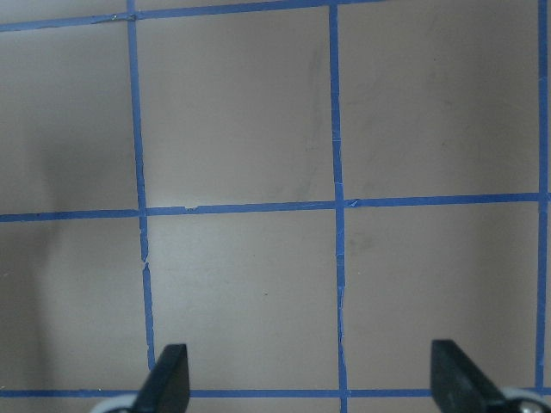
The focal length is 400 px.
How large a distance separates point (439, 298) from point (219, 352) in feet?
0.912

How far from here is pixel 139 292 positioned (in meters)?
0.504

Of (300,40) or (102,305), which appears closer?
(300,40)

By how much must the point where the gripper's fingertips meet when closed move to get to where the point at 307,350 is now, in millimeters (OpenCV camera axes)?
(26, 120, 336)

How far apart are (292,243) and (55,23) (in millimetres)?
394

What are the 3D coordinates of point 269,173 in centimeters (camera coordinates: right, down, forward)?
(-0.9, -4.1, 48.2)

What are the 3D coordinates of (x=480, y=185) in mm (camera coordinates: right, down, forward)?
(238, -26, 466)

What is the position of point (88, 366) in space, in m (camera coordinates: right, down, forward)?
(-0.244, 0.207, 0.516)

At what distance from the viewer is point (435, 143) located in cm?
46.6

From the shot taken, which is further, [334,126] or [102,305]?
[102,305]

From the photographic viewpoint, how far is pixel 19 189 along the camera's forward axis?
506mm

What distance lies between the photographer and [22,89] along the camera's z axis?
1.624 feet

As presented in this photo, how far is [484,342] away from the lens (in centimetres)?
48.1

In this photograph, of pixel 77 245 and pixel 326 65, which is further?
pixel 77 245

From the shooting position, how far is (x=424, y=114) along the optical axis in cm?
46.4

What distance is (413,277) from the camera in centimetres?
48.1

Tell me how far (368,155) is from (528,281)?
24.2cm

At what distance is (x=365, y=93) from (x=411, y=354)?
0.319 meters

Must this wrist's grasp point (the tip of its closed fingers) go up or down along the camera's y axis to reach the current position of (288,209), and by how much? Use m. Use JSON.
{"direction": "up", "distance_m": 0.055}

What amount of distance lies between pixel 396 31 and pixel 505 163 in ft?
0.652

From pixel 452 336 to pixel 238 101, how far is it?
0.384 meters

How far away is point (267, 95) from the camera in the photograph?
47.5 centimetres

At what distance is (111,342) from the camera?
1.678ft

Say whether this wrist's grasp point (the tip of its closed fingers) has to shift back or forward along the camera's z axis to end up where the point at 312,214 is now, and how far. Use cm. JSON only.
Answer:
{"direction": "forward", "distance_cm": 32.2}

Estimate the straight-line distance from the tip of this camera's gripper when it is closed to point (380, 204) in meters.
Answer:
0.341
